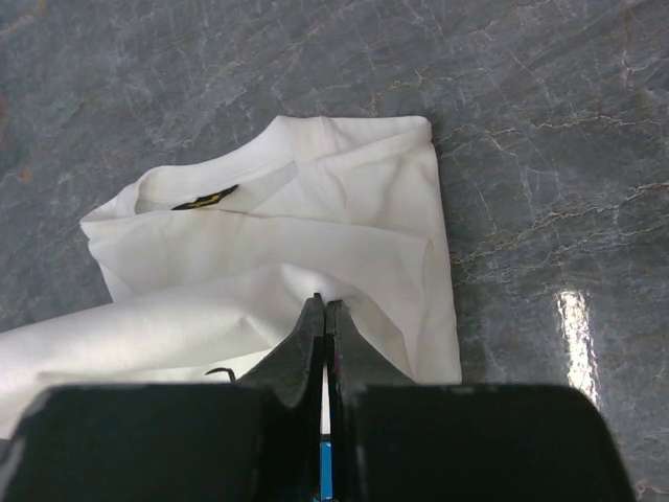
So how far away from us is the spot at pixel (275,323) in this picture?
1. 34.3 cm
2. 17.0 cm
2
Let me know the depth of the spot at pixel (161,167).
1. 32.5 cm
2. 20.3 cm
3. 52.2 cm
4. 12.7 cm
1
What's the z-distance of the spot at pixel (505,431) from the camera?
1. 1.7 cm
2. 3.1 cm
2
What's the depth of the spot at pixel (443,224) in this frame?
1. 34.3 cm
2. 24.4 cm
2
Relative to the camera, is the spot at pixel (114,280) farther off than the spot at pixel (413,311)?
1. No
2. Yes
2
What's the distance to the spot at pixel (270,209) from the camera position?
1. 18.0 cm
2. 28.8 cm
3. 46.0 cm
2
